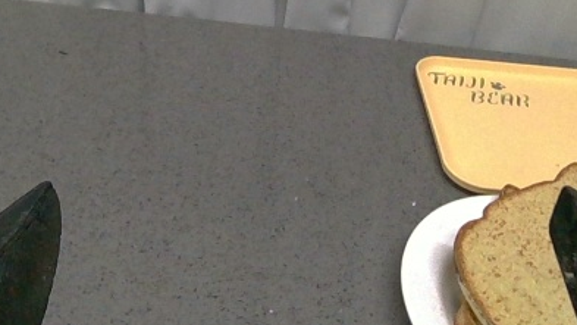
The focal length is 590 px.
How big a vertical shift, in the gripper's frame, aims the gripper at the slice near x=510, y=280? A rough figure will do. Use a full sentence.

On the wrist cam picture, the slice near x=510, y=280 is away from where the fingers aim, vertically, by 216 millimeters down.

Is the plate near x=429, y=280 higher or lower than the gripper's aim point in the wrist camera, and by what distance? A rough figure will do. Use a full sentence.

Viewed through the wrist-mounted camera, the plate near x=429, y=280 is displaced vertically from the gripper's boresight by 242 millimeters down.

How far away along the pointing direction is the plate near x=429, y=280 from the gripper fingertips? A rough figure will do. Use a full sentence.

The axial distance from the jaws to the plate near x=429, y=280 is 205 millimeters.

